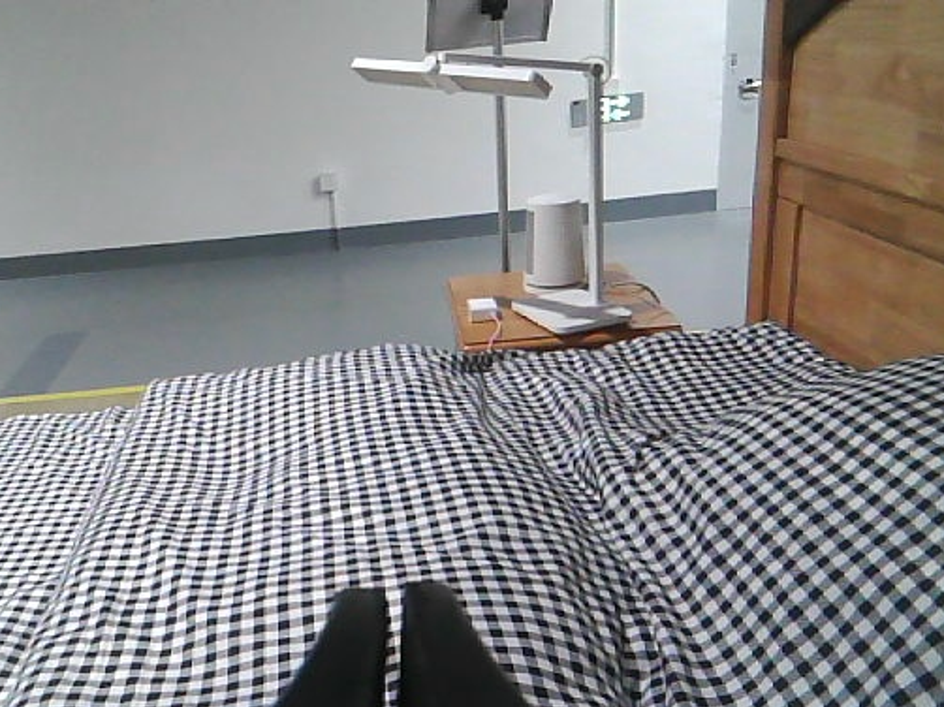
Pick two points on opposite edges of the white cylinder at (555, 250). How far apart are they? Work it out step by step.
Actual size ≈ 18.4 cm
Edges: (555, 194), (555, 286)
Size in pixels = 286 − 194 = 92 px
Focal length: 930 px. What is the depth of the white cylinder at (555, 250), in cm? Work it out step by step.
Distance = focal length × actual size / size in pixels = 930 × 18.4 / 92 = 186.0 cm
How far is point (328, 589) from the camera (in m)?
0.819
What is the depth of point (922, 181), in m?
1.070
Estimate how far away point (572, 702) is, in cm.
67.4
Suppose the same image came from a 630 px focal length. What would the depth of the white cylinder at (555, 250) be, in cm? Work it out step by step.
Distance = focal length × actual size / size in pixels = 630 × 18.4 / 92 = 126.0 cm
